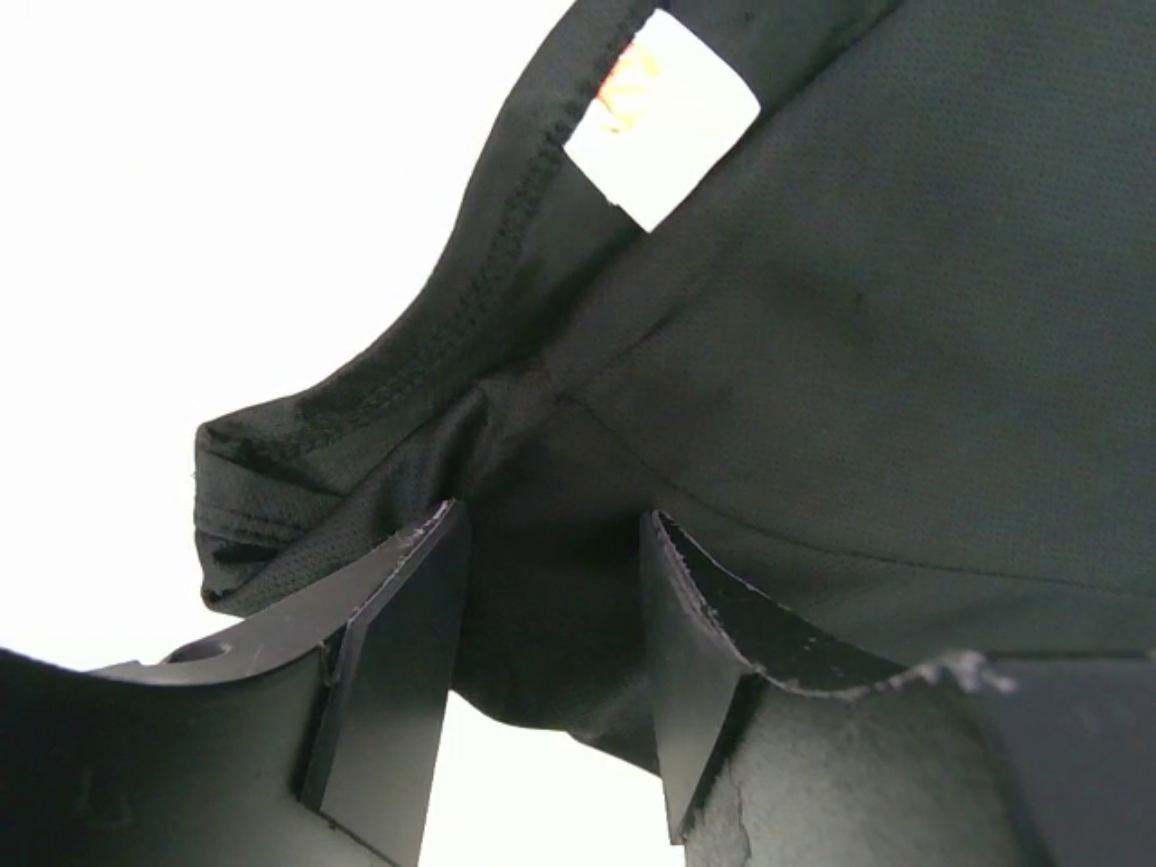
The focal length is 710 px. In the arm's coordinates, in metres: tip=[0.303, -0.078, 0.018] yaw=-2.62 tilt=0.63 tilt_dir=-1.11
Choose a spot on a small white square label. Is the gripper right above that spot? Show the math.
Small white square label: at (660, 118)
Going straight down, the gripper lands at: (550, 523)
Error right in the image ≈ 0.020 m
Error up in the image ≈ 0.079 m
Image right, in the arm's axes = (cos(yaw), sin(yaw)) = (cos(-2.62), sin(-2.62)) = (-0.867, -0.498)
Image up, in the arm's axes = (-sin(yaw), cos(yaw)) = (0.498, -0.867)
Move = error right * image right + error up * image up = 0.020 * (-0.867, -0.498) + 0.079 * (0.498, -0.867) = (0.022, -0.078) m
Target = tip + move = (0.303, -0.078) + (0.022, -0.078) = (0.325, -0.156) m
Length of the move = sqrt(0.022^2 + (-0.078)^2) = 0.081 m
Lined up (within 0.02 m)? 0.081 >= 0.02, so no
